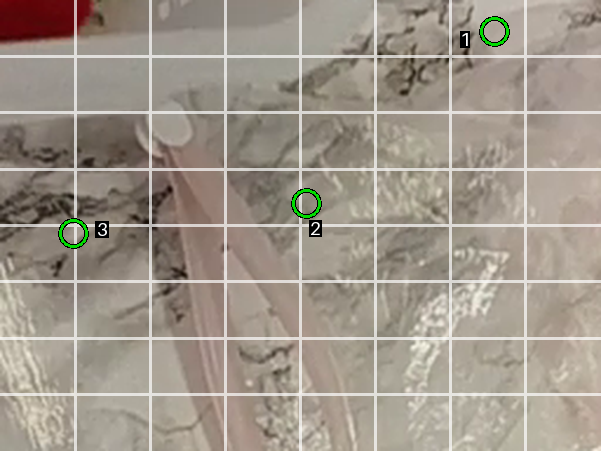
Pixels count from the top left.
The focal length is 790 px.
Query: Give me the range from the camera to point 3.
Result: The depth of point 3 is 10.1 inches.
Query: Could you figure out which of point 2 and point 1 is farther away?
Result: Comparing point 2 with point 1, the object at greater depth is point 1.
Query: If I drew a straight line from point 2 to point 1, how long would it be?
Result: Taking depth into account, point 2 and point 1 are 5.2 inches apart.
